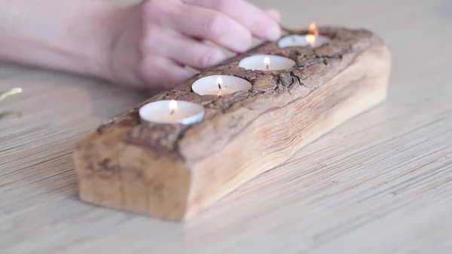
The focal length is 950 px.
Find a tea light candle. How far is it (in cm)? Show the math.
Position in the image: (172, 112)
Edge pixels: (138, 111), (203, 113)
Apparent span = √((203 - 138)² + (113 - 111)²) = 65 px
Actual span ≈ 3.8 cm
Distance = focal length · actual span / apparent span = 950 · 3.8 / 65 = 55.5 cm
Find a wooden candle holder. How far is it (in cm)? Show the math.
Position in the image: (233, 129)
Edge pixels: (81, 197), (389, 56)
Apparent span = √((389 - 81)² + (197 - 56)²) = 339 px
Actual span ≈ 19.9 cm
Distance = focal length · actual span / apparent span = 950 · 19.9 / 339 = 55.8 cm
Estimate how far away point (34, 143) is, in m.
0.622
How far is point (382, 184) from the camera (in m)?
0.576
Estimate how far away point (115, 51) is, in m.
0.706
